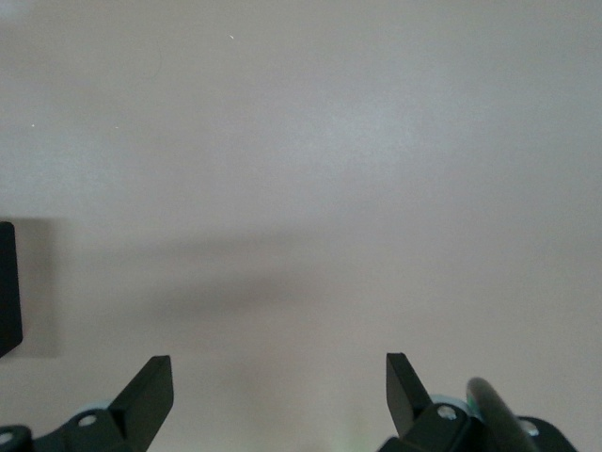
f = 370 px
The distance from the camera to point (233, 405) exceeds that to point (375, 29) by 93 millimetres.
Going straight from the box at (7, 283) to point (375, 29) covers 726 millimetres.
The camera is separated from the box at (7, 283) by 598 millimetres.
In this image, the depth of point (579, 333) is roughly 630 millimetres.
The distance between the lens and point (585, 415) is 651 millimetres.
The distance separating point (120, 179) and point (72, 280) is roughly 199 millimetres.
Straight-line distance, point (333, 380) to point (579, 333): 439 millimetres.
